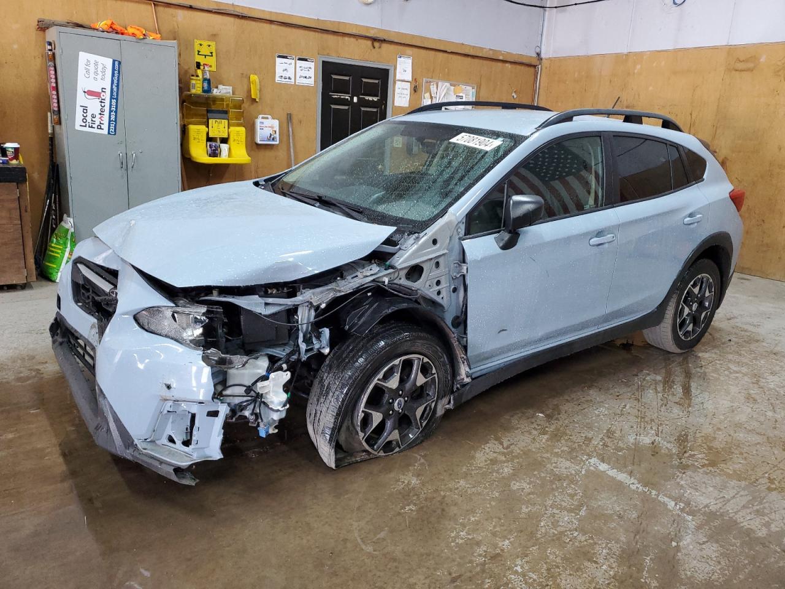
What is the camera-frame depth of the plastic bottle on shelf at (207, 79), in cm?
553.9
